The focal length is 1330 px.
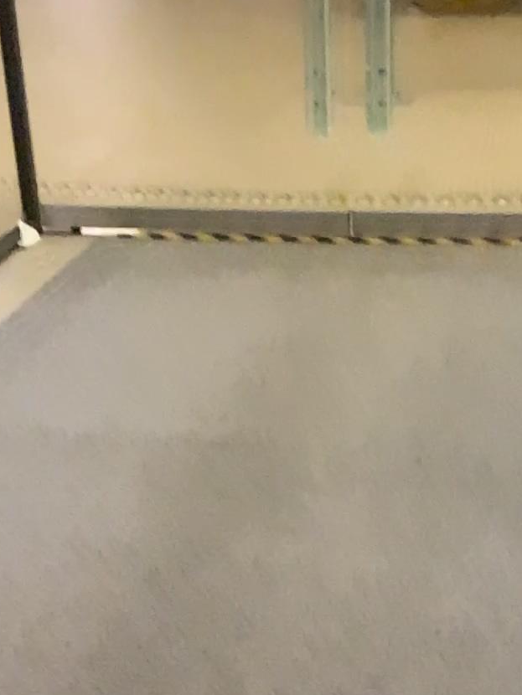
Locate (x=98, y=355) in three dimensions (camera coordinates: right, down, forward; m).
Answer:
(-0.51, 0.03, 4.28)

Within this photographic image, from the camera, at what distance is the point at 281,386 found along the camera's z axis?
156 inches

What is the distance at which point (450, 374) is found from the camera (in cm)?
399

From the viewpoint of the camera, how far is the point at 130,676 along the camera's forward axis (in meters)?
2.56

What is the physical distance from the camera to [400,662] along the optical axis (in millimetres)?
2545

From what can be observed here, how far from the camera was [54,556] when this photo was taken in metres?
3.03

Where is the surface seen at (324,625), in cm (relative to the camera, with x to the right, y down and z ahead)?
(13, 57, 269)

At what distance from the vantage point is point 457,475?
3334 mm

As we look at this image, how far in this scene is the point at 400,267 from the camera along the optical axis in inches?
195

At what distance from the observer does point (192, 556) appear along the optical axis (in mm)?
3002

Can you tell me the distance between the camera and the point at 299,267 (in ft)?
16.5
